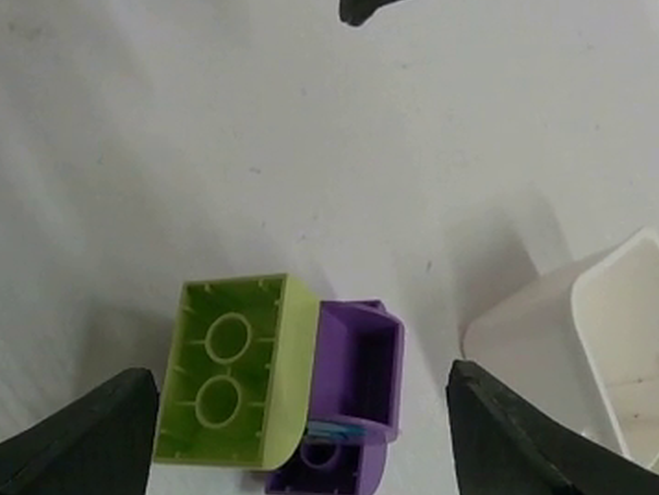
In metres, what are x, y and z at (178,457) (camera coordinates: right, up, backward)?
(-0.035, -0.049, -0.166)

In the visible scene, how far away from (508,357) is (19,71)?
8.08 inches

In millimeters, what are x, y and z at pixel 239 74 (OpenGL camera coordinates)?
(-33, 62, -266)

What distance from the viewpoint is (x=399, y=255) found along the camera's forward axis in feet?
0.988

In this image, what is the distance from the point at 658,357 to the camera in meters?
0.343

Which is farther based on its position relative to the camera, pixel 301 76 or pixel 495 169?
pixel 495 169

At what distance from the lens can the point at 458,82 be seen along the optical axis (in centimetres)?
36.2

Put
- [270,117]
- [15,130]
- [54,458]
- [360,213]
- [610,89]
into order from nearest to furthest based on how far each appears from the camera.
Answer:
[54,458] < [15,130] < [270,117] < [360,213] < [610,89]

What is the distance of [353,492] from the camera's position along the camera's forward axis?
0.206 metres

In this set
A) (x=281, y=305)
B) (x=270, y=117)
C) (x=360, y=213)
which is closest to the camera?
(x=281, y=305)

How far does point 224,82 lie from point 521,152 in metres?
0.187

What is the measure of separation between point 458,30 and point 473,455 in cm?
29.2

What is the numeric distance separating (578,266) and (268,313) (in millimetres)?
181

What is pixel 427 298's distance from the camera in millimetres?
305

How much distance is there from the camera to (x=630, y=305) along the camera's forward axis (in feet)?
1.131

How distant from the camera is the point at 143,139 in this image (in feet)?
0.761

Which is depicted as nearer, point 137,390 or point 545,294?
point 137,390

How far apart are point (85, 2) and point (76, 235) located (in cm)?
7.6

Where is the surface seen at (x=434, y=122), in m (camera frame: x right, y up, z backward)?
(0.048, 0.057, -0.340)

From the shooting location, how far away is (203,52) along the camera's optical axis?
0.258m

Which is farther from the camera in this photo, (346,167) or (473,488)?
(346,167)

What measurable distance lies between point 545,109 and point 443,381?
191mm

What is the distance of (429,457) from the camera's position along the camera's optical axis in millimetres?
283
